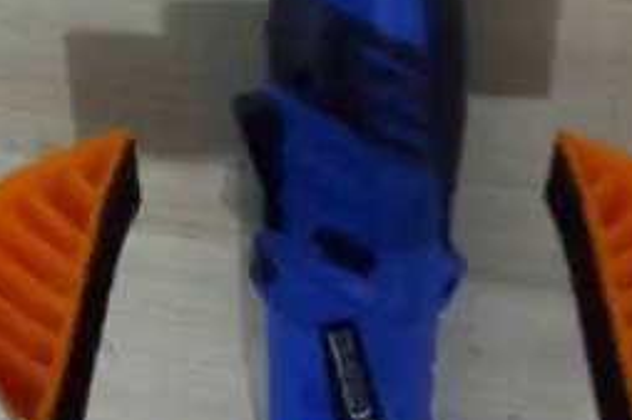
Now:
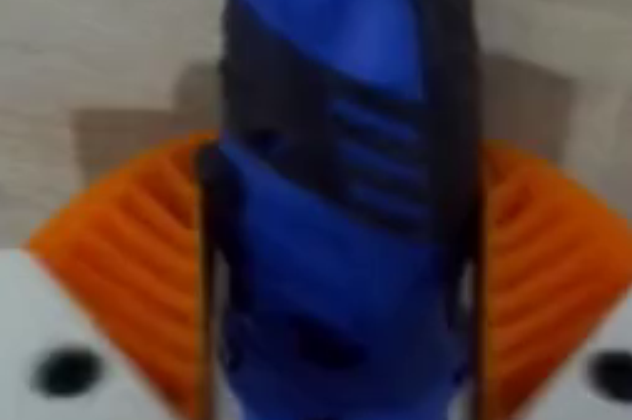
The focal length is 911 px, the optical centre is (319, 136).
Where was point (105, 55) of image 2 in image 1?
[139, 30]
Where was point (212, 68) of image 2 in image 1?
[225, 38]
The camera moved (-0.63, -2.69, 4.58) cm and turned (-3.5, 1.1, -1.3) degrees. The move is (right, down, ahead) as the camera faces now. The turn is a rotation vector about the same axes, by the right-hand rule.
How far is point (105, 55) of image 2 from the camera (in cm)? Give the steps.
Same point in image 1: (139, 30)
Lens distortion: small
With the camera's turn undone = (139, 30) rotated by (3.5, -1.1, 1.3) degrees = (122, -32)
Shift in y = -32 - 55 = -87 px
Pixels from centre = -32 - 136 = -168 px
Depth = (focal length × move down - pixels from centre × move ahead) / shift = (911 × (-2.69) - (-168) × 4.58) / (-87) = (-2450.59 - (-769.44)) / (-87) = -1681.15 / (-87) = 19.3 cm
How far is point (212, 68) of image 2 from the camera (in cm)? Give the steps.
Same point in image 1: (225, 38)
Lens distortion: small
With the camera's turn undone = (225, 38) rotated by (3.5, -1.1, 1.3) degrees = (209, -21)
Shift in y = -21 - 68 = -89 px
Pixels from centre = -21 - 136 = -157 px
Depth = (focal length × move down - pixels from centre × move ahead) / shift = (911 × (-2.69) - (-157) × 4.58) / (-89) = (-2450.59 - (-719.06)) / (-89) = -1731.53 / (-89) = 19.5 cm
